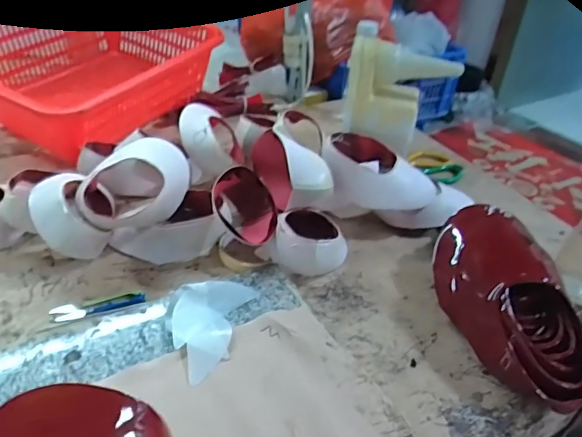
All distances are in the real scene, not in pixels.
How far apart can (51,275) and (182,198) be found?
7.36 inches

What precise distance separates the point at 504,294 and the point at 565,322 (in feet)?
0.23

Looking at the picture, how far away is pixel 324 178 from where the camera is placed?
66.3 centimetres

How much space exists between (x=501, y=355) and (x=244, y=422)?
27.2cm

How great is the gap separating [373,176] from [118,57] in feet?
2.16

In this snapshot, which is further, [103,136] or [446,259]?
[103,136]

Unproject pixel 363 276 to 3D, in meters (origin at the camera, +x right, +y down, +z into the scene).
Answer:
(0.097, 0.077, 0.645)

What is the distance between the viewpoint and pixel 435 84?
1.21 metres

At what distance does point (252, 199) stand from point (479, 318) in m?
0.35

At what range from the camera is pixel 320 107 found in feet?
3.32

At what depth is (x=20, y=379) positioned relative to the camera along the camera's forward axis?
1.521 feet

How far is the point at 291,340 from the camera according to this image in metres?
0.52

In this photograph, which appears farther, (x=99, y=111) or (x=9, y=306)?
(x=99, y=111)

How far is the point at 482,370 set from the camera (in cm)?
53.2

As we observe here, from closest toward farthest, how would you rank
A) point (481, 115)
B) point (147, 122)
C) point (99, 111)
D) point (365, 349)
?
point (365, 349)
point (99, 111)
point (147, 122)
point (481, 115)

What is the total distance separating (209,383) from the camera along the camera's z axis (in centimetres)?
47.1

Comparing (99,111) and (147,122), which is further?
(147,122)

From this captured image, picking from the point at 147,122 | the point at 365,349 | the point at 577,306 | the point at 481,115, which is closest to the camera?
the point at 365,349

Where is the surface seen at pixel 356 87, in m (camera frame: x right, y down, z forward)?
(0.108, -0.216, 0.802)

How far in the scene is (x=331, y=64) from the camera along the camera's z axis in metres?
1.04

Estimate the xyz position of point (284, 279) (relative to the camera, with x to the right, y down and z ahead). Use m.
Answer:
(-0.008, 0.075, 0.602)

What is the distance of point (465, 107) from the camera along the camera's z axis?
2612mm

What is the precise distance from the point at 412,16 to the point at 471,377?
920 mm
